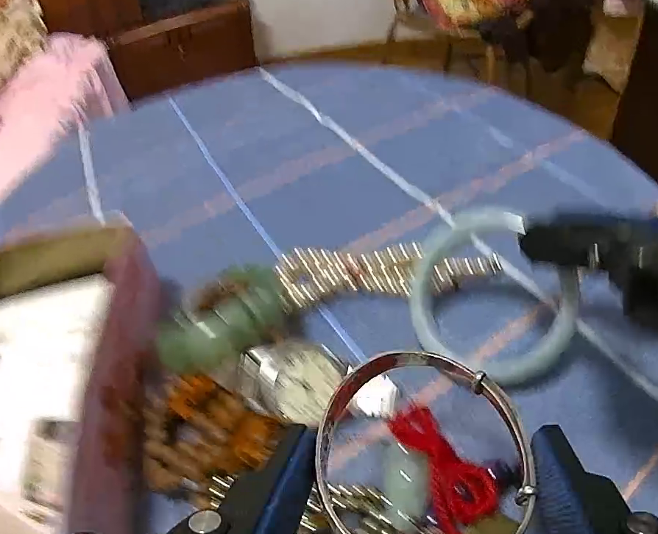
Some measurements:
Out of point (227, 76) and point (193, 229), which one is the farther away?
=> point (227, 76)
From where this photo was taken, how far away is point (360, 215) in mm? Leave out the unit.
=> 266
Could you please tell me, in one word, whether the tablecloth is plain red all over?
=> No
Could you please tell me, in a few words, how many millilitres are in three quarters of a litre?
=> 750 millilitres
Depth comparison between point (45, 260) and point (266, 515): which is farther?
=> point (45, 260)
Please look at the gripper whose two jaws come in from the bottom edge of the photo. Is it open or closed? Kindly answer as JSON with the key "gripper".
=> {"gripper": "open"}
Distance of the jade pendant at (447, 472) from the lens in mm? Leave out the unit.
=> 138
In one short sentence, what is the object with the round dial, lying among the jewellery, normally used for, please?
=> It is normally used for telling the time.
